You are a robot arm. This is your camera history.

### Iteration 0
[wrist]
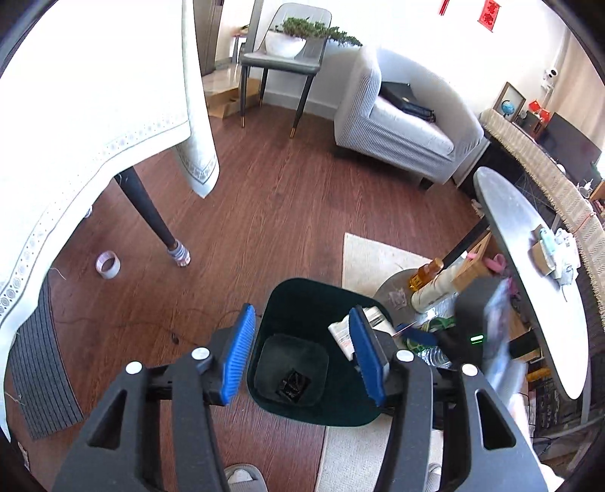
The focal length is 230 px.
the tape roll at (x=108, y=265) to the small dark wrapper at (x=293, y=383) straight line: 664 mm.
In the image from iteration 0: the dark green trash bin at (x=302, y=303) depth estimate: 451 mm.

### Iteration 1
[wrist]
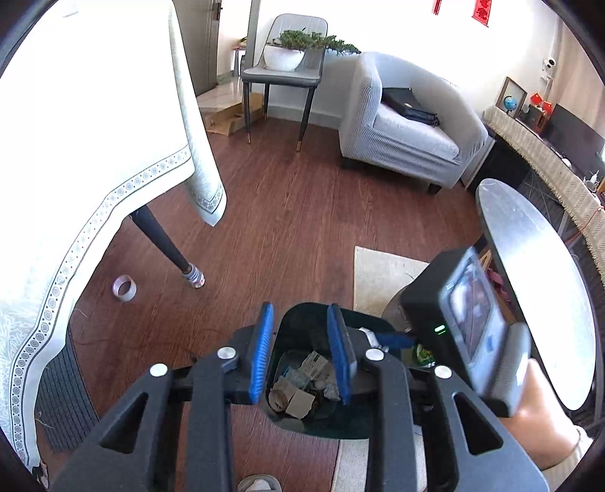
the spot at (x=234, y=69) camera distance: 2289 mm.
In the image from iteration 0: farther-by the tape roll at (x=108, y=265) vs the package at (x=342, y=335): 313 mm.
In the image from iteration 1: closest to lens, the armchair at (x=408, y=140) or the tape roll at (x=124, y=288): The tape roll.
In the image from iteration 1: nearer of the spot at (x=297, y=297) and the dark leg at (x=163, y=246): The dark leg at (x=163, y=246).
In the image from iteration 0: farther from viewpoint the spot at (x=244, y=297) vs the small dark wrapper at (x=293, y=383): The spot at (x=244, y=297).
